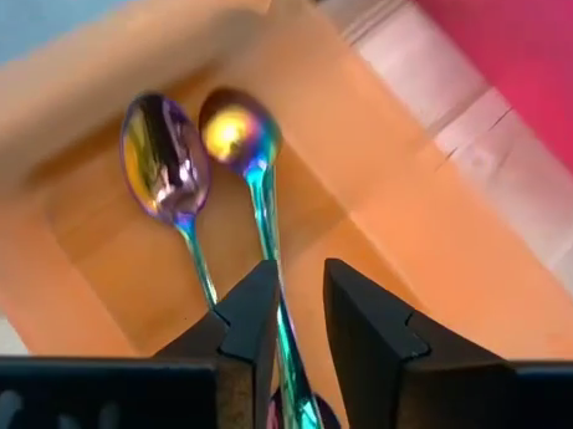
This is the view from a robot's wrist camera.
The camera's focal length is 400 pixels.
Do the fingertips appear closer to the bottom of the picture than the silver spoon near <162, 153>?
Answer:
Yes.
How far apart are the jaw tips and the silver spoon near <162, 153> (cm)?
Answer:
Around 8.2cm.
